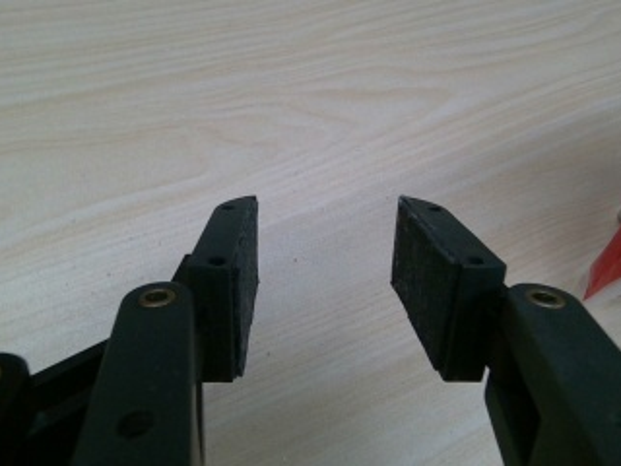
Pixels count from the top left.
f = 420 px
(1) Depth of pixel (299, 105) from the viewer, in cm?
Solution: Roughly 19.4 cm.
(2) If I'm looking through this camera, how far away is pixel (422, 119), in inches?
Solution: 7.9 in, roughly.
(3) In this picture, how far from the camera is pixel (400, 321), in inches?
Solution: Looks like 5.8 in.
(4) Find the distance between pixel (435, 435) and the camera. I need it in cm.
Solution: 13.1 cm.
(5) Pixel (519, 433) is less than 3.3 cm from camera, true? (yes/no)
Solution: No
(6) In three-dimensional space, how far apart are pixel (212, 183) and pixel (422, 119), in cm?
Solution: About 10.3 cm apart.
